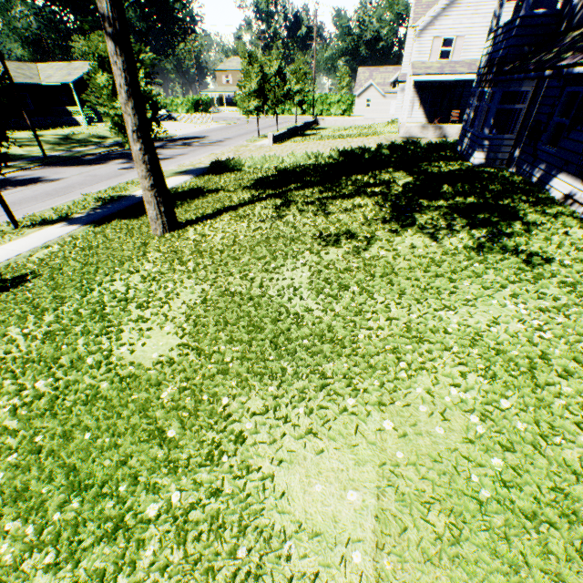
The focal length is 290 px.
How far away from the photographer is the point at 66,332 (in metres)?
5.11

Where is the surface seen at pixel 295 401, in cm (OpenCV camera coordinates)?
(5, 127, 336)

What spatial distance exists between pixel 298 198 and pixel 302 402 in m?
7.96

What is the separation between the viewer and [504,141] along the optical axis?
11258 mm

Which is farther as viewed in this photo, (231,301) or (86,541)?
(231,301)

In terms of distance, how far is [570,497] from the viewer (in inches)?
92.9

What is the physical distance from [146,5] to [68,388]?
9313 cm

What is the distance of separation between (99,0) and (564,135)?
11.8m

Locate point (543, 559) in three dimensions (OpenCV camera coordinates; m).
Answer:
(1.76, 1.87, 2.03)

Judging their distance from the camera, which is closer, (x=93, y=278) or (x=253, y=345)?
(x=253, y=345)

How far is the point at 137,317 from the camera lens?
17.3ft

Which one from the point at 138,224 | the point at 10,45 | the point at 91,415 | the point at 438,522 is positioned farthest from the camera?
the point at 10,45

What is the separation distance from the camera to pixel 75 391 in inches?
152

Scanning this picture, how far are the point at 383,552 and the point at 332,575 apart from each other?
0.42m

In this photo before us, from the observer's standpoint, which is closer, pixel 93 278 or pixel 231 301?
pixel 231 301

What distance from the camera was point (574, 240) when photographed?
18.8 ft

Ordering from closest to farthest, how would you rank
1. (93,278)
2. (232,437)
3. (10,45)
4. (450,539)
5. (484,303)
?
(450,539) < (232,437) < (484,303) < (93,278) < (10,45)

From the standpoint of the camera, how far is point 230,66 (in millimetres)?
65125

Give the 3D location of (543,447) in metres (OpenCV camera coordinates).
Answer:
(2.35, 1.46, 2.72)

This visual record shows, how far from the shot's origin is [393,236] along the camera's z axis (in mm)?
6719

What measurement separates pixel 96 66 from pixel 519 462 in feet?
60.5

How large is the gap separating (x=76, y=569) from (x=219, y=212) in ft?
30.1

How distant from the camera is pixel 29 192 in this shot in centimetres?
1450
